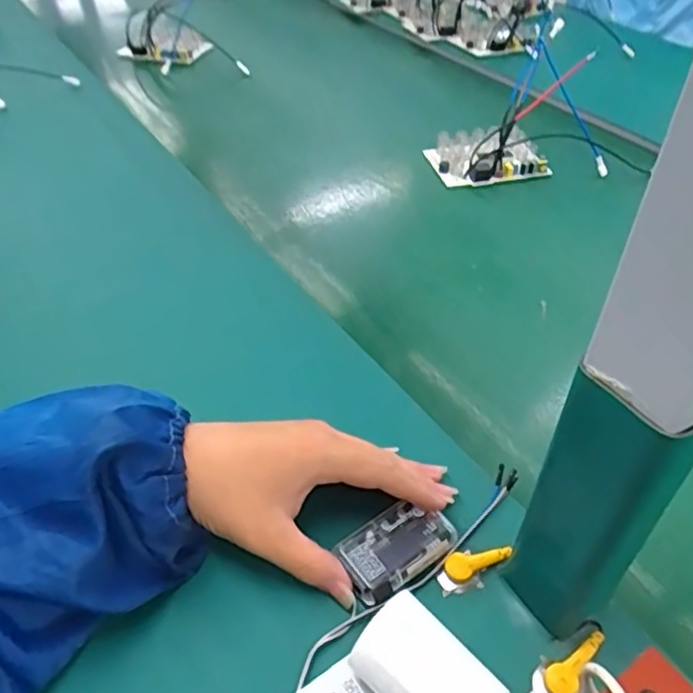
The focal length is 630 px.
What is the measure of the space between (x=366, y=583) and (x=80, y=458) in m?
0.16

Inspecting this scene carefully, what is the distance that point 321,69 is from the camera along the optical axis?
992 mm

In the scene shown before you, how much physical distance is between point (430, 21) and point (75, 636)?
1.03m

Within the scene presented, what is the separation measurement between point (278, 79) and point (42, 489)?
2.738 feet

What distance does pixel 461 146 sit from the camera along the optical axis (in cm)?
74.1

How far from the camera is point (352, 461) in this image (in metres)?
0.35

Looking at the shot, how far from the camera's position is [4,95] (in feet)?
2.72

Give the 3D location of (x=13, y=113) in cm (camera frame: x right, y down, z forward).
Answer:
(-43.9, -30.8, 82.6)

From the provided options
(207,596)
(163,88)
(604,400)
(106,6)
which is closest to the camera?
(604,400)

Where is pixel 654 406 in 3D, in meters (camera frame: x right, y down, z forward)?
(0.108, 0.021, 0.219)

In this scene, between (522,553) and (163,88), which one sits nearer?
(522,553)

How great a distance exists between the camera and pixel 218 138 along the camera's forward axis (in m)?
1.01

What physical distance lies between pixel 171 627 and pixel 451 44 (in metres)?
0.97

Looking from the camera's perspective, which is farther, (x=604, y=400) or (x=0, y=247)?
(x=0, y=247)

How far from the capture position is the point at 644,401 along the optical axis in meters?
0.22

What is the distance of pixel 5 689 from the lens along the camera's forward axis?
0.31 metres

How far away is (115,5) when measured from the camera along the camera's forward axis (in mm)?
1910

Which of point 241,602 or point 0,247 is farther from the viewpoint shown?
point 0,247

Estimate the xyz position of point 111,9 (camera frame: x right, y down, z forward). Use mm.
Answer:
(-709, -1018, 1890)

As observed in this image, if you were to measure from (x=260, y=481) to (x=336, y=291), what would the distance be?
10.69 inches

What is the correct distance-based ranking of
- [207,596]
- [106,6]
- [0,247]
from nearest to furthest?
[207,596], [0,247], [106,6]

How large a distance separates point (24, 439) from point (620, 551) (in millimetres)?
284

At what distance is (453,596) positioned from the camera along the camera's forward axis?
1.153 feet
